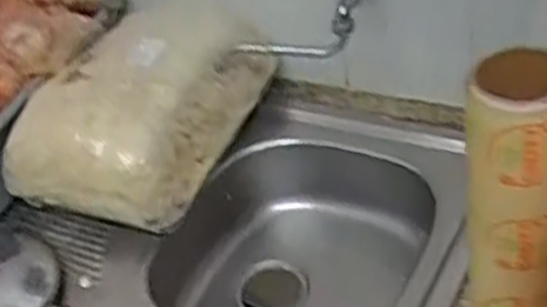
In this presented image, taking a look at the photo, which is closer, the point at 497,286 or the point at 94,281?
the point at 497,286

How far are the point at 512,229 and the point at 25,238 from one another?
2.129 ft

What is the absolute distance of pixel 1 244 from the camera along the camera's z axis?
3.470 ft

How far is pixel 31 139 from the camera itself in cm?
98.5

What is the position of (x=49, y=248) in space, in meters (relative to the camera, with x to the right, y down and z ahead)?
(-0.291, 0.124, 1.033)

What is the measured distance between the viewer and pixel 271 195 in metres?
1.14

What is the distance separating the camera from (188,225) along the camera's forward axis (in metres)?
1.12

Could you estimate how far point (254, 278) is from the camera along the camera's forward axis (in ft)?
3.73

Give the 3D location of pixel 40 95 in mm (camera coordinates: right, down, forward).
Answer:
(-296, -73, 1013)

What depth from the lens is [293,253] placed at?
3.815 feet

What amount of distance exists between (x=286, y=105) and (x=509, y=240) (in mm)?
492

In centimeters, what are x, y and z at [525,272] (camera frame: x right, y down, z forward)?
(23.8, 11.2, 74.0)

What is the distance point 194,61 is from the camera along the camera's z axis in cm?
101.8

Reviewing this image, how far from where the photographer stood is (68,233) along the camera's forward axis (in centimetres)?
104.1

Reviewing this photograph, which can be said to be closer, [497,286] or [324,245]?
[497,286]

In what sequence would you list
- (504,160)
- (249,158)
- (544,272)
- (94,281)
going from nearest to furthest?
(504,160) < (544,272) < (94,281) < (249,158)

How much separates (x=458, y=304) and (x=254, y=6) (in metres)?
0.52

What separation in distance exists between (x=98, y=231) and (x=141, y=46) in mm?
246

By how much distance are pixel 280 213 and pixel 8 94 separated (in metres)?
0.41

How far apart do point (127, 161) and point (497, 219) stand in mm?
458

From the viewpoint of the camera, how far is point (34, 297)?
3.326 feet

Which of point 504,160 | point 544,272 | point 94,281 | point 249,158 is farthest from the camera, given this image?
point 249,158

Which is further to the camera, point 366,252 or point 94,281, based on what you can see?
point 366,252
